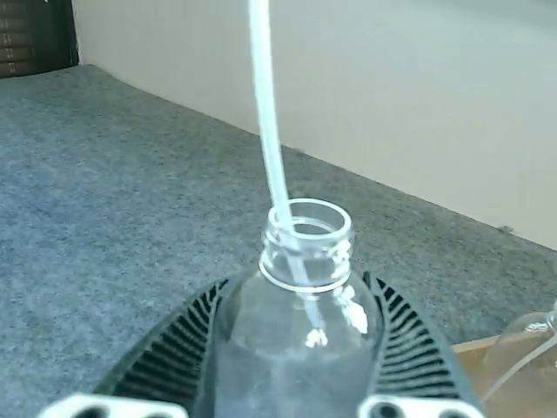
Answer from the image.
Seen from the camera, of the spot at pixel column 137, row 404 and the bottle at column 300, row 349 the further one is the bottle at column 300, row 349.
Of the spot at pixel column 246, row 360 and the spot at pixel column 352, row 170, the one in front from the camera's view is the spot at pixel column 246, row 360.
From where the picture was taken, the spot at pixel column 165, row 177 is about 442 millimeters away.
In camera coordinates, the spot at pixel column 521, row 76 has a depth of 379 millimeters.
